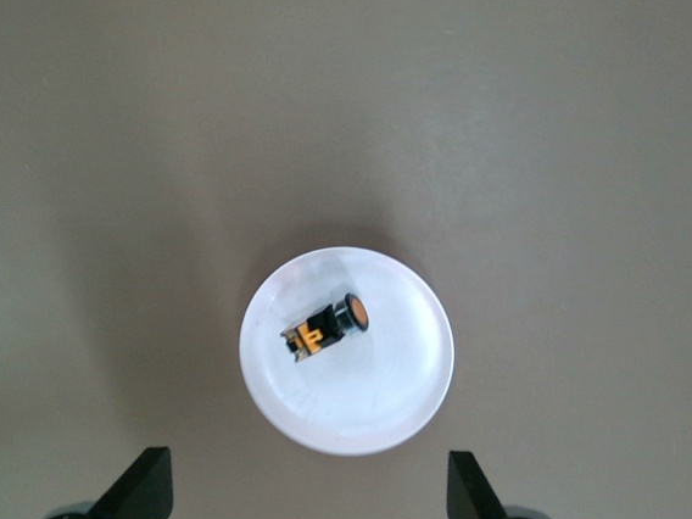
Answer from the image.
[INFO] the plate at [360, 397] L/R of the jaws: Right
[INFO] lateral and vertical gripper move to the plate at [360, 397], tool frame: 0.026 m to the right; 0.066 m down
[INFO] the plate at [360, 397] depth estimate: 0.423 m
